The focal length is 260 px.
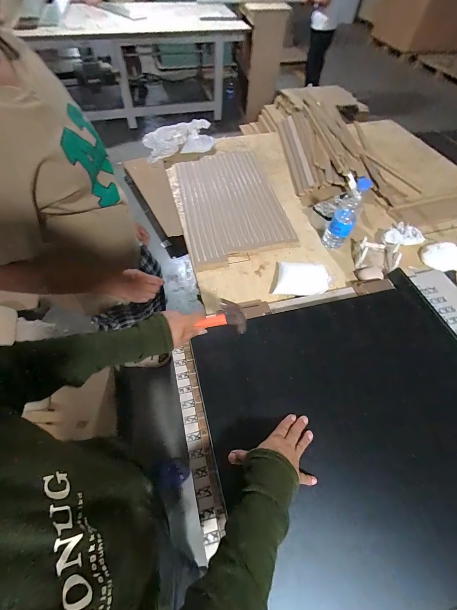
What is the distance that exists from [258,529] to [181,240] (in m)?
1.806

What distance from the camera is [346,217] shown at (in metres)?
0.812

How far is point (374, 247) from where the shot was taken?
0.849 metres

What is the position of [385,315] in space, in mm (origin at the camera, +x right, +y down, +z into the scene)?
(394, 26, 679)

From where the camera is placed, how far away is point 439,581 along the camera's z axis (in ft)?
1.278

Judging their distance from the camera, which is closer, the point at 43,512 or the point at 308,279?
the point at 43,512

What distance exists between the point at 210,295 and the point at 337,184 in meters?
0.691

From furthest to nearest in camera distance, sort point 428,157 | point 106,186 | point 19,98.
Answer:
1. point 428,157
2. point 106,186
3. point 19,98

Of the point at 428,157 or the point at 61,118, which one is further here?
the point at 428,157

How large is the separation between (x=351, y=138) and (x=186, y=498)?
1.690m

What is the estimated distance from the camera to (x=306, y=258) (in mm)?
829

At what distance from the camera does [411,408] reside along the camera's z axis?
0.563 meters

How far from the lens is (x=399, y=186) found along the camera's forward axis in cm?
100.1

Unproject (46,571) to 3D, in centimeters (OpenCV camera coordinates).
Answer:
(-13.1, 19.1, 17.9)

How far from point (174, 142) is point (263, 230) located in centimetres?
62.7

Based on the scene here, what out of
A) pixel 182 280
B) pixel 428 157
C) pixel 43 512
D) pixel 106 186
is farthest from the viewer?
pixel 182 280

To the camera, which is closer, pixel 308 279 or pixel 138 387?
pixel 308 279

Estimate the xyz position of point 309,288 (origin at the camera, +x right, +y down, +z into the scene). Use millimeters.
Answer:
(213, -45, 713)

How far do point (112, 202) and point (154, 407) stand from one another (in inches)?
38.09

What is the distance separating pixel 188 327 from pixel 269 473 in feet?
0.863

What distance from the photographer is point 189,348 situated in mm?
593

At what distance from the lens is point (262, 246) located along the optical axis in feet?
2.727

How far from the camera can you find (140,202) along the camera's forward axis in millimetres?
2152
